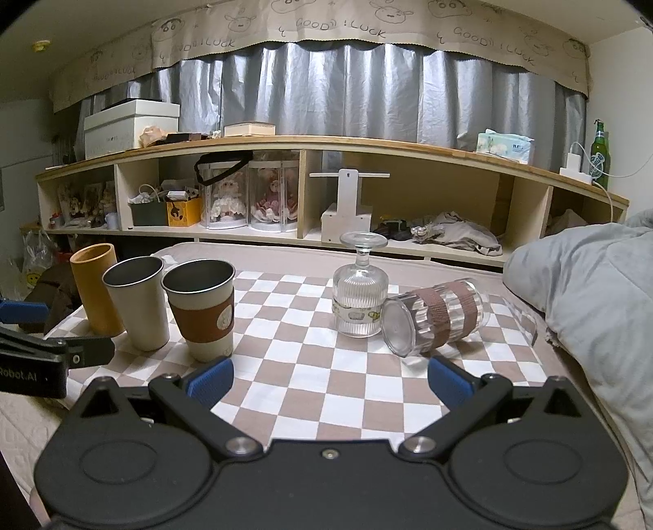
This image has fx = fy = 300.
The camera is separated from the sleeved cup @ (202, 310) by 0.288 m.
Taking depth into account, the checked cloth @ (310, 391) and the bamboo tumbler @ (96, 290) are 0.305 m apart.
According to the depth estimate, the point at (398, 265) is 0.740 m from the camera.
